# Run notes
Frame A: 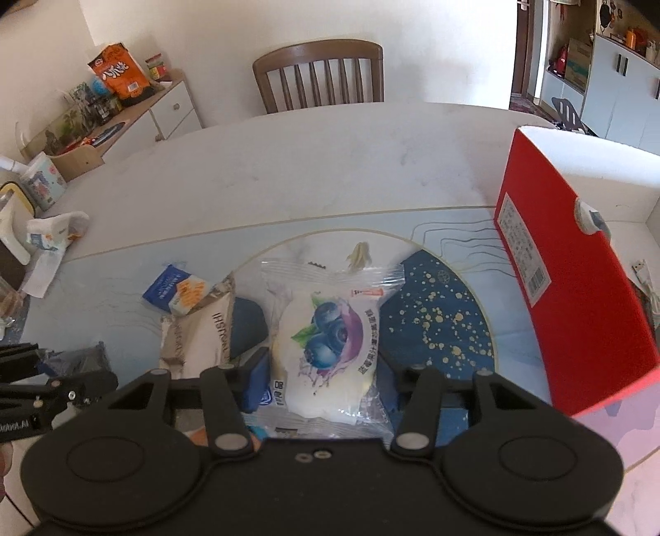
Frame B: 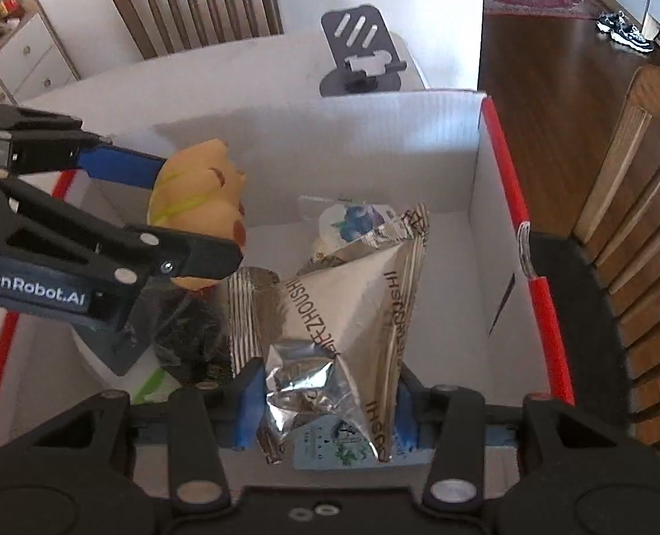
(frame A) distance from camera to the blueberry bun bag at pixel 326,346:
13 cm
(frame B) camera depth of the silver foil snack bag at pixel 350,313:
14 cm
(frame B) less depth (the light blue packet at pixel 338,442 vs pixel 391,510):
pixel 391,510
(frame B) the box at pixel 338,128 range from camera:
26 cm
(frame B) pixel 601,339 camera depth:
55 cm
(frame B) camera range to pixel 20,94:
92 cm
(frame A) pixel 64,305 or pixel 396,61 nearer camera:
pixel 64,305
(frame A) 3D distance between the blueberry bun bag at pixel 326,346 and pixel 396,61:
118 cm
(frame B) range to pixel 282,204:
31 cm
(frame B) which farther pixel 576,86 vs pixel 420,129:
pixel 576,86
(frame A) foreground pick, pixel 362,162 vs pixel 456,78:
pixel 362,162
